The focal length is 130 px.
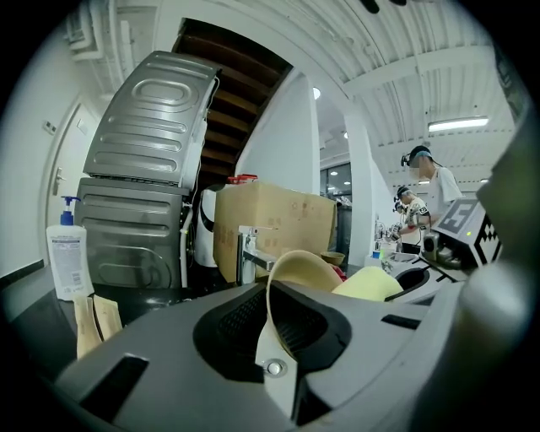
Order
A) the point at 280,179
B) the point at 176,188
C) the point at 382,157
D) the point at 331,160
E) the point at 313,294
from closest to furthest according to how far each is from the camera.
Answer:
the point at 313,294 → the point at 176,188 → the point at 280,179 → the point at 382,157 → the point at 331,160

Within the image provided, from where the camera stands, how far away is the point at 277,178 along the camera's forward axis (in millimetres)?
1232

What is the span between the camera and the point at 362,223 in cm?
127.9

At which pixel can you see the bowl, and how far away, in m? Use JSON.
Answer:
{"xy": [295, 278], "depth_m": 0.145}

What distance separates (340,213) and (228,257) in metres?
1.470

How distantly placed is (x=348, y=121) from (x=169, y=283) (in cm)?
241.5

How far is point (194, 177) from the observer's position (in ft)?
1.859

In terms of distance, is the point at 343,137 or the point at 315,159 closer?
the point at 315,159

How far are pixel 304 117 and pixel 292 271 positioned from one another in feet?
4.250

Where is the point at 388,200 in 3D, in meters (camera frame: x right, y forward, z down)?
(4.443, 3.771, -0.594)

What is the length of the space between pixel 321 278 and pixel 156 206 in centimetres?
58.3

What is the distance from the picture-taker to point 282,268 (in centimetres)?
13.4

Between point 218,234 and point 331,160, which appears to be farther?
point 331,160

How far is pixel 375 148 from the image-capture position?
226.4 cm

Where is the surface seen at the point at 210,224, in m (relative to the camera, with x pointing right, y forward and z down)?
(-0.558, 1.122, 0.074)

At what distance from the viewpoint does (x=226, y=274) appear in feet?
1.802

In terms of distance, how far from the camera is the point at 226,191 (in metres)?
0.601

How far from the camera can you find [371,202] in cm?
120.1
